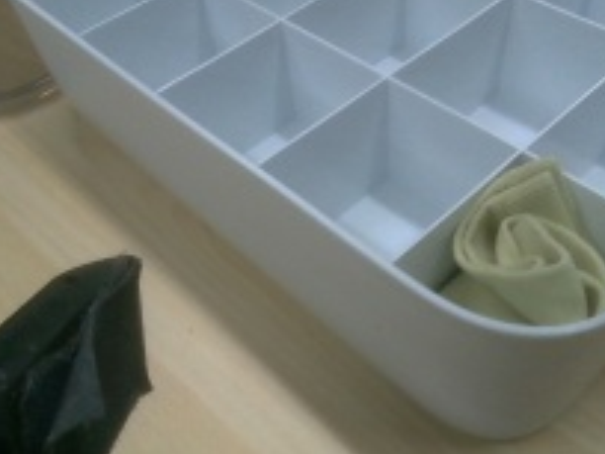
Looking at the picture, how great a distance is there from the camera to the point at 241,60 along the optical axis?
0.898ft

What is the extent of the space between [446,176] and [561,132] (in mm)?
46

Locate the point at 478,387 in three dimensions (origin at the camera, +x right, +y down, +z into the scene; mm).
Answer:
(47, 43, 170)

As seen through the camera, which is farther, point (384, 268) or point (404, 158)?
point (404, 158)

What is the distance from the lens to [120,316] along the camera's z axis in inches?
3.54

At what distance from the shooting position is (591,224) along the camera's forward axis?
0.678 ft

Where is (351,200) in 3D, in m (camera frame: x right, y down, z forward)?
(0.021, -0.011, 0.271)

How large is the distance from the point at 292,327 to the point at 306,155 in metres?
0.07

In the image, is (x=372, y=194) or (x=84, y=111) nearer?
(x=372, y=194)

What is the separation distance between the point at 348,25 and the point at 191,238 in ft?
0.41

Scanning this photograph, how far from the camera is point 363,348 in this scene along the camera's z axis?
0.22 metres

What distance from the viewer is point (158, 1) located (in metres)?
0.30

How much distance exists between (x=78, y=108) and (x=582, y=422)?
0.26 metres

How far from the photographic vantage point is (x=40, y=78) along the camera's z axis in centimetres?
35.6

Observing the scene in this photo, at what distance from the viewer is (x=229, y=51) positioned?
26.6 centimetres

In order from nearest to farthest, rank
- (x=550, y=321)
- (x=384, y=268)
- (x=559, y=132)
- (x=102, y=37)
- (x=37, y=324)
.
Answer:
(x=37, y=324) → (x=384, y=268) → (x=550, y=321) → (x=559, y=132) → (x=102, y=37)

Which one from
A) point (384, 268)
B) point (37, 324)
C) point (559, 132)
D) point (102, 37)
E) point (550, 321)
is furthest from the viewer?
point (102, 37)

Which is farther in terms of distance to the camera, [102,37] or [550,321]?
[102,37]

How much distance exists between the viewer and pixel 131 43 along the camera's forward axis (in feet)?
0.99

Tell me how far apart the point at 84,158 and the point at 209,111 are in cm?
8.2

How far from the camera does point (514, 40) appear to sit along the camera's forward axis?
0.29 meters

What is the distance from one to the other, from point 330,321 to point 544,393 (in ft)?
0.26

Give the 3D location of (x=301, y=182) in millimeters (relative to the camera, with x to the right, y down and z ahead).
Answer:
(0, -17, 243)
